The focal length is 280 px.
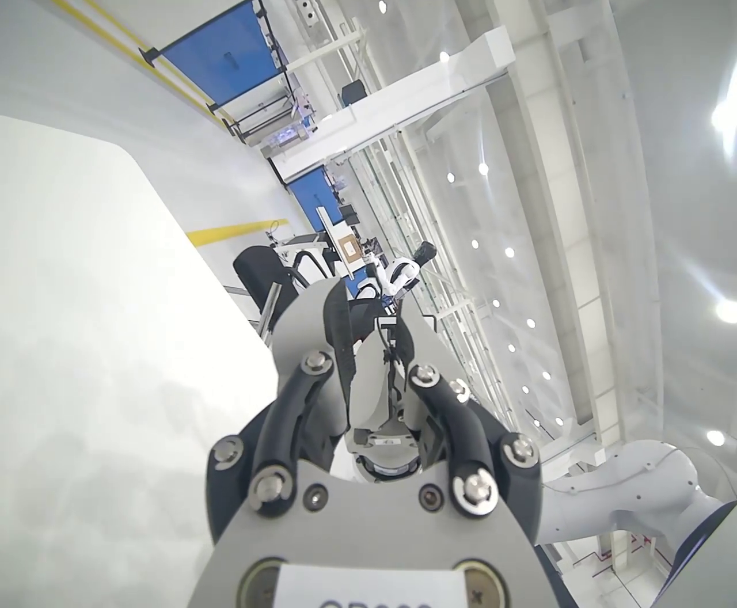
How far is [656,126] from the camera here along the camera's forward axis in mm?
2262

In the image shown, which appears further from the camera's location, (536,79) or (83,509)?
(536,79)

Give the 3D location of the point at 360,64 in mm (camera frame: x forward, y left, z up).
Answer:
(4300, 248, 3901)

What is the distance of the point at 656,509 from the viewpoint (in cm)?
33.5

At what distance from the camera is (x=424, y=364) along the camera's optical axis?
9.3cm

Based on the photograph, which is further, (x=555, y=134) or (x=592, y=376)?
(x=592, y=376)

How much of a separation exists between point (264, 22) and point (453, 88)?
8.197ft

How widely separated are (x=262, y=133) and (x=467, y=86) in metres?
3.078

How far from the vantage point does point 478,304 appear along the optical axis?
6.112 m

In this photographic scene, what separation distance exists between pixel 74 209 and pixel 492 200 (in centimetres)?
532.7

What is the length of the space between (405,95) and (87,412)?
15.252 ft

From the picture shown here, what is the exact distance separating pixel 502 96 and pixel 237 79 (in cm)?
345.4

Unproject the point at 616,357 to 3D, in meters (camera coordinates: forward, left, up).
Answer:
(4.370, -3.989, -0.877)

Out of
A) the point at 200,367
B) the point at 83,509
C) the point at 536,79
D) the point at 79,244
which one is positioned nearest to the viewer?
the point at 83,509

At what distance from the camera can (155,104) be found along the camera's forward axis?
79.13 inches

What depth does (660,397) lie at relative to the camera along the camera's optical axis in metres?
3.727

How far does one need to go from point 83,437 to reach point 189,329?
178 millimetres

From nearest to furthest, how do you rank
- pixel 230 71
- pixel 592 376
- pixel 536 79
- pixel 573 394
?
1. pixel 230 71
2. pixel 536 79
3. pixel 592 376
4. pixel 573 394

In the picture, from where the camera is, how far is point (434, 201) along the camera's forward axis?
5.679 meters

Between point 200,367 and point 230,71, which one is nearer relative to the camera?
point 200,367

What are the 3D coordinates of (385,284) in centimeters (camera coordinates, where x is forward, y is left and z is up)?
(243.4, -9.7, 17.9)

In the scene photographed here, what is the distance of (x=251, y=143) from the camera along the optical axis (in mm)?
4299

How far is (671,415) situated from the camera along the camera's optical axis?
360.8 cm
